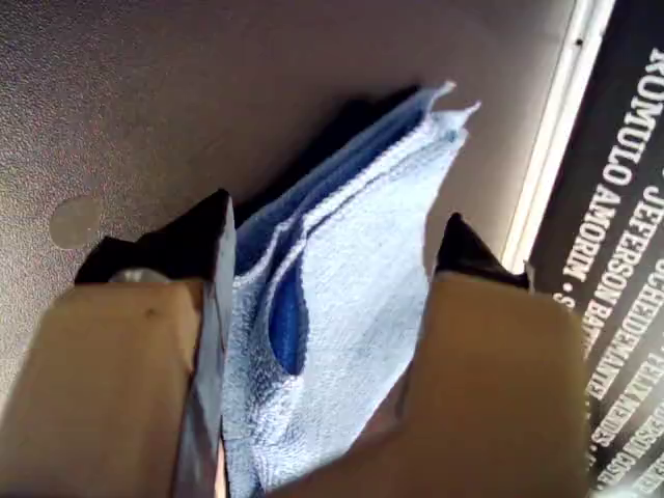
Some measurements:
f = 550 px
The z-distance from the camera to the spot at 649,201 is 0.567 m.
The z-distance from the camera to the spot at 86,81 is 0.119 m.
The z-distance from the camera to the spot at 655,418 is 0.764 m.
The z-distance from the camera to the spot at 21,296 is 0.132 m.
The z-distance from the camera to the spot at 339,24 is 0.171 m.
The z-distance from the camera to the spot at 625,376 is 0.746 m.
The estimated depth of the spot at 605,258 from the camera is 0.644 m.
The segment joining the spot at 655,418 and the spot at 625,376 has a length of 0.086 m.
